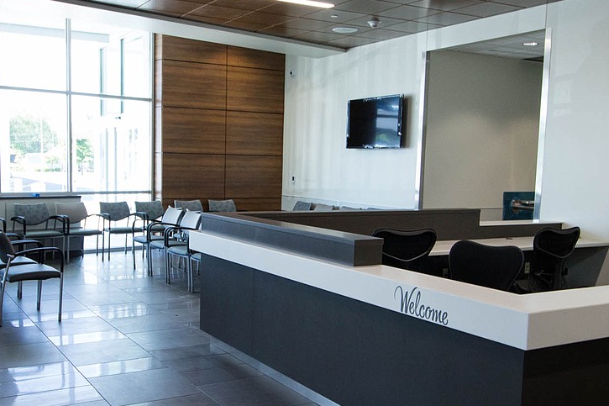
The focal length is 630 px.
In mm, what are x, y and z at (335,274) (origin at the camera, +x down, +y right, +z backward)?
(402, 172, -3540)

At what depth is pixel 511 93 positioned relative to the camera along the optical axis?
9450 millimetres

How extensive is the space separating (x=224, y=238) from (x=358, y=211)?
1229mm

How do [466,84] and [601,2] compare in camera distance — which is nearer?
[601,2]

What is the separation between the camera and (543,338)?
2.57 m

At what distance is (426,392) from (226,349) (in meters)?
2.25

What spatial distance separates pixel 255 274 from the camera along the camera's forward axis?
176 inches

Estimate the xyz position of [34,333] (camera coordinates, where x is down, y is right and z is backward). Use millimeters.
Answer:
(1123, -2326, -5327)

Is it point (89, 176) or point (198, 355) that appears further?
point (89, 176)

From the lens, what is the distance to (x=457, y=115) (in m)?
8.82

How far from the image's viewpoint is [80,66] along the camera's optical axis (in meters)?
10.2

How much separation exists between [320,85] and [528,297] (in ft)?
26.5

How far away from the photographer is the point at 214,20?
8416 millimetres

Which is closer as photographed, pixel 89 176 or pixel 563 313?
pixel 563 313

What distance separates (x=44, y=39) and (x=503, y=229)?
7571 mm

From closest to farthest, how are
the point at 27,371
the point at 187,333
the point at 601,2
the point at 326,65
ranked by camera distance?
1. the point at 27,371
2. the point at 187,333
3. the point at 601,2
4. the point at 326,65

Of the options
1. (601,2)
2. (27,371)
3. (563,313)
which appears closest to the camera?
(563,313)

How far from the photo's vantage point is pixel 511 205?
7420 millimetres

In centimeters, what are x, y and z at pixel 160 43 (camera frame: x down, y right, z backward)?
(-257, -232, -1019)

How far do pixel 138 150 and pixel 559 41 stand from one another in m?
6.78

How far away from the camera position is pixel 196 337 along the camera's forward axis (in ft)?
17.5

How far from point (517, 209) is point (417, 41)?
8.94ft

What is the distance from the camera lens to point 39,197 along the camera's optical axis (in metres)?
9.56
